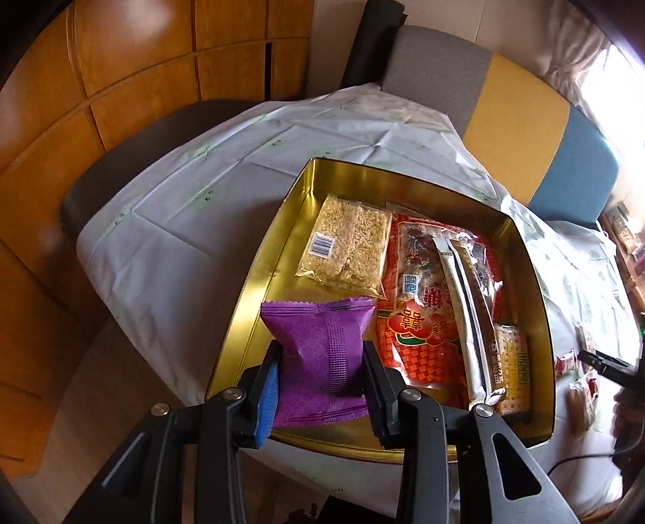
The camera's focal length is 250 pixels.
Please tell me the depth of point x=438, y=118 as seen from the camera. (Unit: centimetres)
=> About 60.1 centimetres.
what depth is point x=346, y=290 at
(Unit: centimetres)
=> About 22.3 centimetres.
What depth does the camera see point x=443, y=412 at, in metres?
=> About 0.067 metres.
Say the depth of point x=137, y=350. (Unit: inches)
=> About 7.3 inches.
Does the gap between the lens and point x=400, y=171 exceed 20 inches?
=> No.
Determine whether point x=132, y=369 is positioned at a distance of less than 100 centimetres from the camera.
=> Yes.
